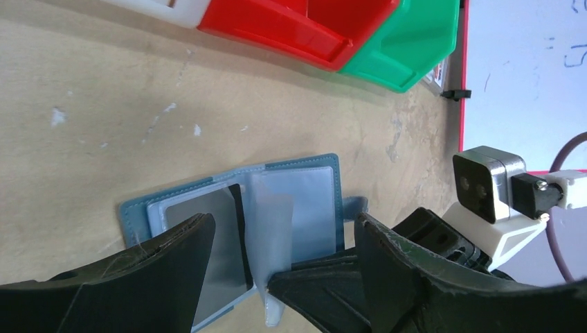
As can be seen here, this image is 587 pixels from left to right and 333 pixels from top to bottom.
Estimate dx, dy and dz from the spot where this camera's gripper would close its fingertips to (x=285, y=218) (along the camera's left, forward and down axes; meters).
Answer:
(0.000, 0.036, 0.005)

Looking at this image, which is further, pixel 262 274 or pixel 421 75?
pixel 421 75

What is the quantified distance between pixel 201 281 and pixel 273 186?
0.086m

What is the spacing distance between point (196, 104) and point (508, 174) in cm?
19.5

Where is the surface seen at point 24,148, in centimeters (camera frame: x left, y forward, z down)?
(12.3, 13.2, -1.0)

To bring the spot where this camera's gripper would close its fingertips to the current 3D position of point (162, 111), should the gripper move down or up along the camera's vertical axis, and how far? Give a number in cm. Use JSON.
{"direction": "up", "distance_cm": 5.9}

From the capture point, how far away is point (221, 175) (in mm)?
207

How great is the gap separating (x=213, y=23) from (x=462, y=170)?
18.2 centimetres

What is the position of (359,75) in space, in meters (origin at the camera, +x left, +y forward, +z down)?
(-0.053, 0.255, -0.080)

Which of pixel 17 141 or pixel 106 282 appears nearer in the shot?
pixel 106 282

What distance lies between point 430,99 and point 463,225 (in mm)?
308

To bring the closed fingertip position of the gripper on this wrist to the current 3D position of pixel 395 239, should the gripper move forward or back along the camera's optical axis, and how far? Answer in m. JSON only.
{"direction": "back", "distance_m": 0.044}

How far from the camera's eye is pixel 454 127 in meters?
0.554

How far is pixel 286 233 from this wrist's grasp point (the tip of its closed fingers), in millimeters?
41

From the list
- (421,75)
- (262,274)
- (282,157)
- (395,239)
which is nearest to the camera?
(395,239)

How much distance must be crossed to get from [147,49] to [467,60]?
0.483 meters

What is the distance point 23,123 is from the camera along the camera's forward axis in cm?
13.1

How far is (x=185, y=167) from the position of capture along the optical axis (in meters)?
0.188

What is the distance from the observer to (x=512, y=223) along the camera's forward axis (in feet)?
0.590

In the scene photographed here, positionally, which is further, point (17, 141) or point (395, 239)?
point (17, 141)

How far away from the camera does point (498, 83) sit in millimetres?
476

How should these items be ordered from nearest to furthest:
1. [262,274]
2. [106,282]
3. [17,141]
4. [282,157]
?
1. [106,282]
2. [17,141]
3. [262,274]
4. [282,157]

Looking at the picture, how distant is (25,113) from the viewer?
131mm

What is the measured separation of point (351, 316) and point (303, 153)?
0.446 feet

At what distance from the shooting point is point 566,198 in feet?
0.534

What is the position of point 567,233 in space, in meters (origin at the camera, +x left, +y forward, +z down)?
(-0.501, 0.548, 0.119)

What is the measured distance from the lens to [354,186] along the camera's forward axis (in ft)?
1.090
